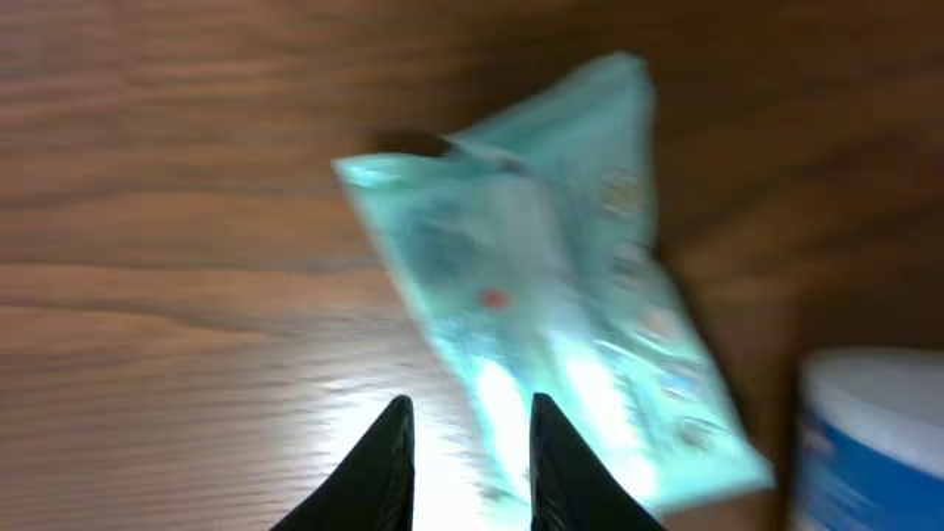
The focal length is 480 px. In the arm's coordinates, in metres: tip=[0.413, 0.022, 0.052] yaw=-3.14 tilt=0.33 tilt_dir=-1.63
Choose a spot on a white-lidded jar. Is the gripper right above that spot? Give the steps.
White-lidded jar: pixel (870, 474)
Where the gripper would land: (464, 356)
Gap right in the picture ≈ 0.099 m
Gap up in the picture ≈ -0.018 m
Picture right, in the arm's axes = (cos(yaw), sin(yaw)) = (cos(-3.14), sin(-3.14)) = (-1.000, -0.002)
Picture up, in the arm's axes = (-sin(yaw), cos(yaw)) = (0.002, -1.000)
Move = gap right × picture right + gap up × picture up = 0.099 × (-1.000, -0.002) + (-0.018) × (0.002, -1.000) = (-0.099, 0.018) m
New position = tip + move = (0.413, 0.022) + (-0.099, 0.018) = (0.314, 0.040) m
Length of the move = √((-0.099)² + 0.018²) = 0.101 m
Lined up (within 0.02 m)? 0.101 ≥ 0.02, so no
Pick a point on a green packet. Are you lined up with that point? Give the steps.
Green packet: pixel (509, 221)
Where the gripper would land: (464, 356)
Gap right in the picture ≈ 0.014 m
Gap up in the picture ≈ 0.042 m
Picture right, in the arm's axes = (cos(yaw), sin(yaw)) = (cos(-3.14), sin(-3.14)) = (-1.000, -0.002)
Picture up, in the arm's axes = (-sin(yaw), cos(yaw)) = (0.002, -1.000)
Move = gap right × picture right + gap up × picture up = 0.014 × (-1.000, -0.002) + 0.042 × (0.002, -1.000) = (-0.014, -0.042) m
New position = tip + move = (0.413, 0.022) + (-0.014, -0.042) = (0.399, -0.020) m
Length of the move = √((-0.014)² + (-0.042)²) = 0.044 m
Lined up (within 0.02 m)? 0.044 ≥ 0.02, so no
